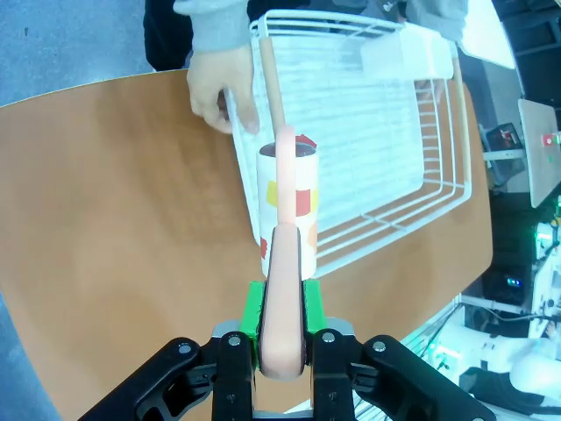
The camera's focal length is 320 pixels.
### Now determine: the surface at (310, 310) or the roller located at (289, 196), which is farther from the camera?
the roller located at (289, 196)

### If I drew a straight line from the roller located at (289, 196) to the surface at (31, 355), how long would it be, in cm?
42.3cm

### Along the viewing direction, how far away is the surface at (505, 60), in cm?
92.5cm

### Estimate the distance between the camera and the surface at (259, 251). In cm, please.
48.1cm

### how far apart the surface at (393, 91) and the surface at (259, 251)
In cm, please.
42.5cm

### What distance separates the surface at (31, 355) from the camera, in cm?
30.9cm

### the depth at the surface at (157, 213), in cm?
40.7cm

